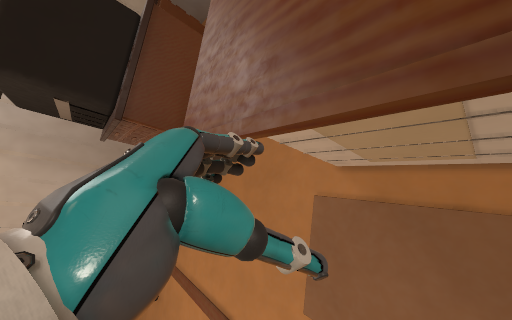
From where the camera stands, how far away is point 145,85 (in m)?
1.919

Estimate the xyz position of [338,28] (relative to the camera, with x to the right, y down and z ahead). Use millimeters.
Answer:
(133, -212, 328)

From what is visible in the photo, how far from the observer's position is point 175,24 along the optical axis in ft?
6.991

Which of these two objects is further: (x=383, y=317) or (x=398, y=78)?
(x=383, y=317)

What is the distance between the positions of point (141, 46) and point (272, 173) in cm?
165.9

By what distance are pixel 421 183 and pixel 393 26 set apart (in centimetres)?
94.3

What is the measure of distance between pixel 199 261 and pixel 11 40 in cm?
240.6

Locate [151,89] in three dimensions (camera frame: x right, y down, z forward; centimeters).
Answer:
(-100.4, -67.8, 195.2)

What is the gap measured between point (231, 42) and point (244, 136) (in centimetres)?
36.2

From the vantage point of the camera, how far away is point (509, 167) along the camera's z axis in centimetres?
75.8

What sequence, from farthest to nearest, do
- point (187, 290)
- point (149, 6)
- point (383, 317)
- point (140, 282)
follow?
point (187, 290)
point (149, 6)
point (383, 317)
point (140, 282)

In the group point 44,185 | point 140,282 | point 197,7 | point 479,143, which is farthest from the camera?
point 197,7

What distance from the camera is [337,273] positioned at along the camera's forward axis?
3.628 ft

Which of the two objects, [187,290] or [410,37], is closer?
[410,37]

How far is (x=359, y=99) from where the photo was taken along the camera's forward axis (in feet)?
0.846

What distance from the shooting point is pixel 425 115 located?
0.494m

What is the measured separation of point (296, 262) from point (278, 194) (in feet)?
5.023

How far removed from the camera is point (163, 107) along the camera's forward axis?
2.018m

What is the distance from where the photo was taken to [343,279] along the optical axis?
1.077 meters

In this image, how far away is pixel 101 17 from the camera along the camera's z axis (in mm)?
1829

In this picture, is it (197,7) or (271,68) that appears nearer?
(271,68)

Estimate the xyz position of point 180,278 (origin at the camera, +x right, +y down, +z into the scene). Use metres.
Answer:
(-0.894, 1.403, 2.405)

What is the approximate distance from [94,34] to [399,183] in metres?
2.582
